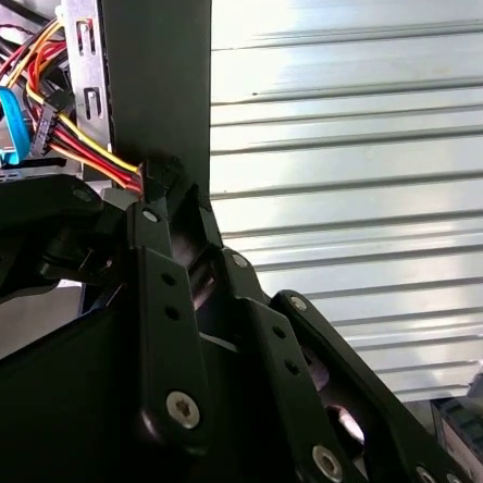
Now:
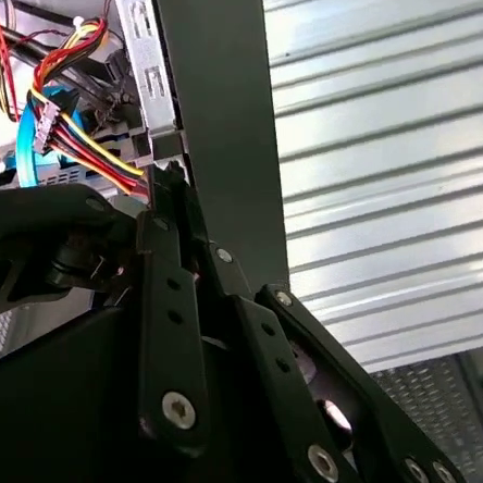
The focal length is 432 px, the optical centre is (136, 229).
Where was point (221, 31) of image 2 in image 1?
[166, 65]
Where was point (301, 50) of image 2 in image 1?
[271, 92]
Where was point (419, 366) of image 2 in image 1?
hidden
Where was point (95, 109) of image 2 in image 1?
hidden
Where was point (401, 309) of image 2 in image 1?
hidden
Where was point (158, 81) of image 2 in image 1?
[96, 101]
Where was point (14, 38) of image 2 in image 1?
out of view
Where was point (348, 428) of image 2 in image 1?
on the gripper
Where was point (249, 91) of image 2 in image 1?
[187, 130]
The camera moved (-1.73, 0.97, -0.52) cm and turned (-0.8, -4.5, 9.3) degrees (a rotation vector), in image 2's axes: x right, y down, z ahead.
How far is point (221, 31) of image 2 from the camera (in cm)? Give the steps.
In image 1: (166, 65)
Lens distortion: small
Corrected for the turn = (166, 65) rotated by (0.8, 4.5, -9.3) degrees = (173, 52)
Shift in x = 173 - 221 = -48 px
Pixels from centre = 173 - 136 = 37 px
Depth = (focal length * move right - pixels from centre * move ahead) / shift = (432 * (-1.73) - 37 * (-0.52)) / (-48) = (-747.36 - (-19.24)) / (-48) = -728.12 / (-48) = 15.2 cm
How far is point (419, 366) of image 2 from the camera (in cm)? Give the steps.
In image 1: hidden, so can't triangulate
Depth ~ 50.8 cm
